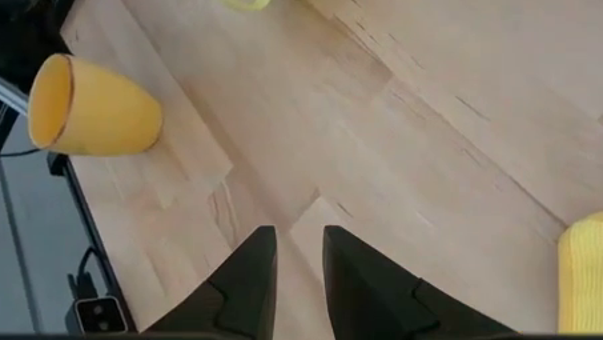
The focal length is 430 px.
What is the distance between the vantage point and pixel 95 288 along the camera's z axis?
0.430 m

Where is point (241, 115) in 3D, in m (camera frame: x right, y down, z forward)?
(-0.052, -0.047, 0.370)

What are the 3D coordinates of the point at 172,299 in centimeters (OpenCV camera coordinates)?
(-12.0, 12.0, 39.2)

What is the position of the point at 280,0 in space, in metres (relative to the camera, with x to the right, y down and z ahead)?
(-0.018, -0.142, 0.361)

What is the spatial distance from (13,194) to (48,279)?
0.724 m

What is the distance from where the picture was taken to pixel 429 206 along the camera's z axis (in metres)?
0.270

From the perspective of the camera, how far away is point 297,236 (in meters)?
0.321

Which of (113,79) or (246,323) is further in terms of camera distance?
(113,79)

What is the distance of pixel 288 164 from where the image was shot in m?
0.334

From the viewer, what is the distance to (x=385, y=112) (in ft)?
0.966

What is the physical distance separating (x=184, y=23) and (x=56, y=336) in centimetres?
44.3

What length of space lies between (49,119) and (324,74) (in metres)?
0.264

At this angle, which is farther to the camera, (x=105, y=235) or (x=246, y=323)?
(x=105, y=235)

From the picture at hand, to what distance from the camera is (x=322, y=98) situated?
32.4cm

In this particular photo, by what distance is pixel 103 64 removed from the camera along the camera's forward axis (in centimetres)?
51.7

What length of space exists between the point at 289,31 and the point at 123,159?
0.798 feet

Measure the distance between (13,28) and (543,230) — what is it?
1.412ft

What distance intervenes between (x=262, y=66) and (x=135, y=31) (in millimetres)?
213

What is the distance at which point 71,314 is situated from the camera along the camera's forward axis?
39.2 cm

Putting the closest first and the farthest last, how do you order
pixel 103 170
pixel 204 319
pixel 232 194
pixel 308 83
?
1. pixel 204 319
2. pixel 308 83
3. pixel 232 194
4. pixel 103 170

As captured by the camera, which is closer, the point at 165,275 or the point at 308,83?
the point at 308,83

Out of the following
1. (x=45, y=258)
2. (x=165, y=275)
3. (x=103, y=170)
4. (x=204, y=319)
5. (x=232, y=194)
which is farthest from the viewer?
(x=45, y=258)

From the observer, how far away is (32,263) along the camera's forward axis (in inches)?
88.59
